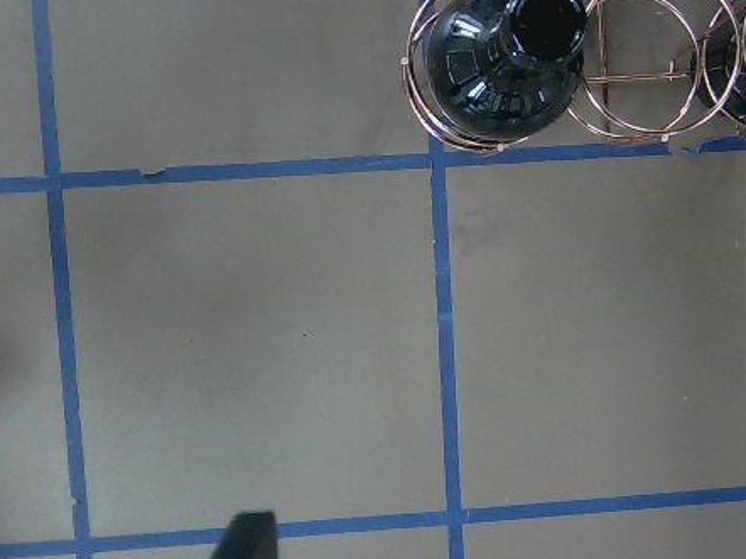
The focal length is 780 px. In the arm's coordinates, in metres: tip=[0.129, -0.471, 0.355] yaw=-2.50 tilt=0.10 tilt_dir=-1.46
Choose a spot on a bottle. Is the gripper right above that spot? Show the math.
Bottle: pixel (495, 92)
Where the gripper would land: (446, 318)
Error right in the image ≈ 0.015 m
Error up in the image ≈ 0.117 m
Image right, in the arm's axes = (cos(yaw), sin(yaw)) = (cos(-2.50), sin(-2.50)) = (-0.801, -0.598)
Image up, in the arm's axes = (-sin(yaw), cos(yaw)) = (0.598, -0.801)
Move = error right × image right + error up × image up = 0.015 × (-0.801, -0.598) + 0.117 × (0.598, -0.801) = (0.058, -0.103) m
Goal = tip + move = (0.129, -0.471) + (0.058, -0.103) = (0.187, -0.574) m
Length of the move = √(0.058² + (-0.103)²) = 0.118 m
Lined up (within 0.02 m)? 0.118 ≥ 0.02, so no
